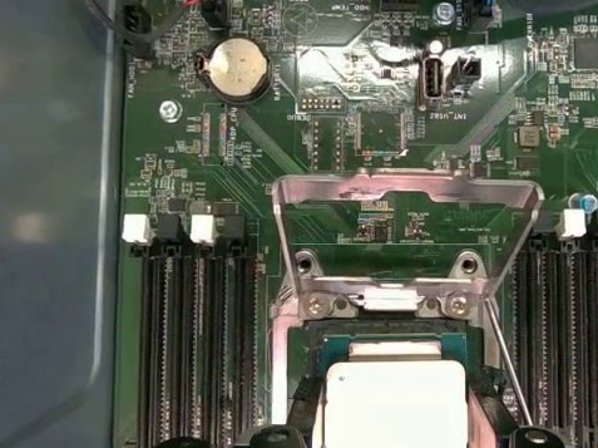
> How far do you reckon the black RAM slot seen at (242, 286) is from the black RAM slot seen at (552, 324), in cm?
10.4 cm
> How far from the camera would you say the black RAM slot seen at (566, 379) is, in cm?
16.5 cm
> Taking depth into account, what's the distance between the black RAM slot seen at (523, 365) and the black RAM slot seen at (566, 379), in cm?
1.5 cm
